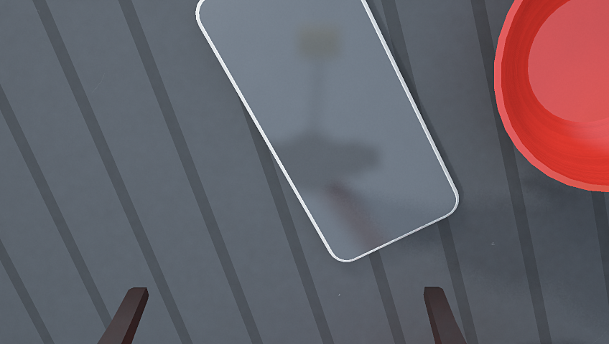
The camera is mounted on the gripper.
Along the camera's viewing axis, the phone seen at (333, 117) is 0.226 metres out.
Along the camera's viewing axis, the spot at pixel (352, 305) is 0.262 metres out.
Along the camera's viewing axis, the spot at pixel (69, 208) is 0.252 metres out.
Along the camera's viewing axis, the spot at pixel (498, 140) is 0.234 metres out.
